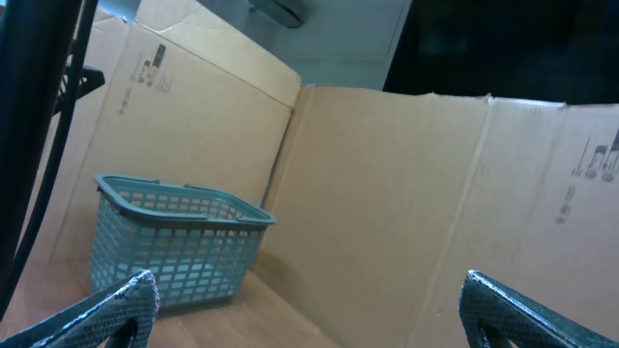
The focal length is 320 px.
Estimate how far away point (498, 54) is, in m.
2.328
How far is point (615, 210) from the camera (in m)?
0.565
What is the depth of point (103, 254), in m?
0.723
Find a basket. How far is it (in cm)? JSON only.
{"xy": [181, 231], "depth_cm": 70.0}
